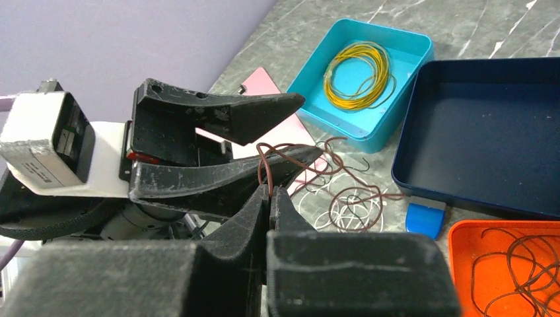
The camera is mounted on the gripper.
- Does a 20 centimetres opening suffice to grasp the yellow coil across its width?
1: No
2: Yes
- 2
- Which of these is closer to the viewer: the orange tray at (471, 246) or the yellow coil?
1: the yellow coil
2: the orange tray
- 2
- depth from camera for the navy tray at (477, 158)
1: 37 centimetres
2: 25 centimetres
- 1
